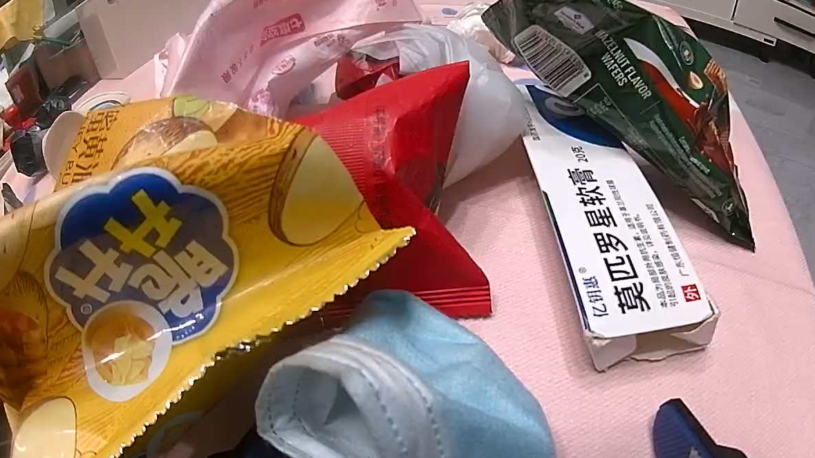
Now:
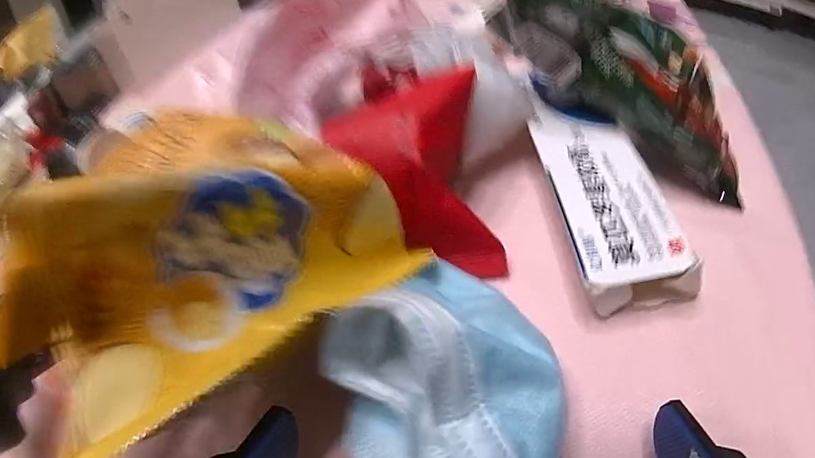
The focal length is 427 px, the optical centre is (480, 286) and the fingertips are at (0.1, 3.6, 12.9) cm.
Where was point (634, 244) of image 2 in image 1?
[644, 288]
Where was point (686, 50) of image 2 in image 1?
[708, 66]
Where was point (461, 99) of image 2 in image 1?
[449, 102]
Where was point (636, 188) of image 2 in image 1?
[646, 222]
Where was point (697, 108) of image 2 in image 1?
[714, 133]
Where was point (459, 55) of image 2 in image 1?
[451, 54]
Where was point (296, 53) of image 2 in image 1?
[264, 38]
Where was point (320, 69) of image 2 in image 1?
[290, 58]
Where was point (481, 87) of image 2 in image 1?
[474, 90]
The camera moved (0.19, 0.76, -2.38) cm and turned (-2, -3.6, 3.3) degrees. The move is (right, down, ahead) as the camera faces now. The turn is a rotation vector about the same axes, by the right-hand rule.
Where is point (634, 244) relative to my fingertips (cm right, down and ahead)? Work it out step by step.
Match in image 1: (644, 288)
Lens distortion: small
Without the rotation = (644, 288) rotated by (2, 3.6, -3.3) degrees = (675, 262)
Shift in x = 675 − 634 = 41 px
Pixels from centre = 675 − 480 = 195 px
Depth = (focal length × move right − pixels from centre × move ahead) / shift = (427 × 0.19 − 195 × (-2.38)) / 41 = (81.13 − (-464.1)) / 41 = 545.23 / 41 = 13.3 cm
Right of the camera ≈ 5.0 cm
Down from the camera ≈ -1.4 cm
Offset = (right, down, depth) − fingertips = (5.0, -1.4, 13.3) − (0.1, 3.6, 12.9) = (4.9, -5.0, 0.4) cm
Between the fingers? no
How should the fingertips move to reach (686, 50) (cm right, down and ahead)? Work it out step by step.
Match in image 1: (708, 66)
Lens distortion: large, but it has little effect on this depth
Without the rotation = (708, 66) rotated by (2, 3.6, -3.3) degrees = (734, 24)
Shift in x = 734 − 686 = 48 px
Pixels from centre = 734 − 480 = 254 px
Depth = (focal length × move right − pixels from centre × move ahead) / shift = (427 × 0.19 − 254 × (-2.38)) / 48 = (81.13 − (-604.52)) / 48 = 685.65 / 48 = 14.3 cm
Right of the camera ≈ 8.6 cm
Down from the camera ≈ -9.9 cm
Offset = (right, down, depth) − fingertips = (8.6, -9.9, 14.3) − (0.1, 3.6, 12.9) = (8.5, -13.5, 1.4) cm
Between the fingers? no
